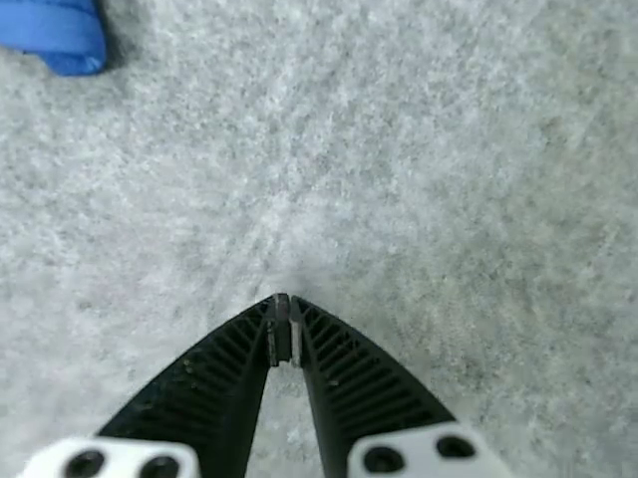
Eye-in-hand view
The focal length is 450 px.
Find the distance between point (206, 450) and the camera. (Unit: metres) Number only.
0.077
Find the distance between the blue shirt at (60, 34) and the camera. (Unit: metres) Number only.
0.100
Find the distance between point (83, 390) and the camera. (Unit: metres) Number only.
0.139
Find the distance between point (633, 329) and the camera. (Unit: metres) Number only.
0.128
